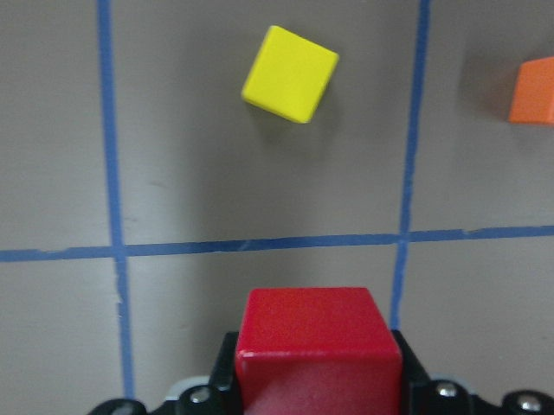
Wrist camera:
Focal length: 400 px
Prompt: From the camera's point of view, is the spot at pixel 313,206 more than 19 centimetres away?
Response: Yes

Prompt: Would you say the spot at pixel 94,390 lies more than 75 centimetres from where the camera is?
Response: No

Prompt: Where along the depth axis is the spot at pixel 220,335, counting from the camera, in cm?
Response: 35.4 centimetres

Prompt: 20 centimetres — is the spot at pixel 125,133 closer than that to the camera?
Response: No

Prompt: I need the actual distance from the spot at pixel 94,390 to the spot at pixel 313,206, not the on-screen one. (Unit: cm)
Response: 25.3 centimetres

Prompt: What depth does the camera see the spot at pixel 26,239 at, in cm?
Response: 32.1 centimetres

Prompt: Camera-to-spot at pixel 7,118 range, in cm?
Response: 30.1 centimetres

